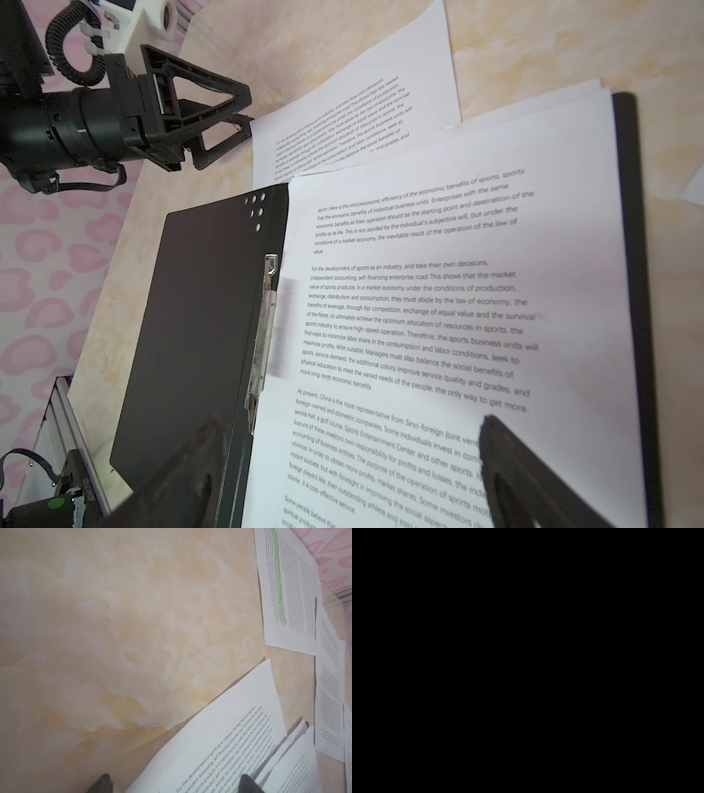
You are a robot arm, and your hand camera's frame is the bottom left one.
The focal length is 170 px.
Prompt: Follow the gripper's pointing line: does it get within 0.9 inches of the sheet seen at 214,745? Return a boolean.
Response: false

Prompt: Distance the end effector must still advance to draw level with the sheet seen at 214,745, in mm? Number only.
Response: 51

